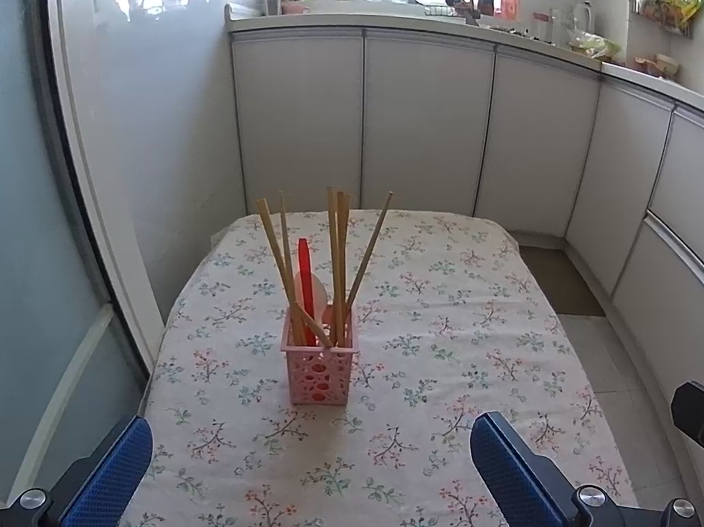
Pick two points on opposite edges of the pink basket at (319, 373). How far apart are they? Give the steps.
Actual span: about 7.0 cm
Edges: (286, 358), (353, 356)
Apparent span = sqrt((353 - 286)^2 + (358 - 356)^2) = 67 px
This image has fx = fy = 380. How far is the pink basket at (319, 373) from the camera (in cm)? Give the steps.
Depth = focal length * actual span / apparent span = 380 * 7.0 / 67 = 39.7 cm
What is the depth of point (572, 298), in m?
1.093
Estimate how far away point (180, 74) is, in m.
0.712
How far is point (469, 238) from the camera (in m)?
0.744
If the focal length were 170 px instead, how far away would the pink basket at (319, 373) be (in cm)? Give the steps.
Depth = focal length * actual span / apparent span = 170 * 7.0 / 67 = 17.8 cm
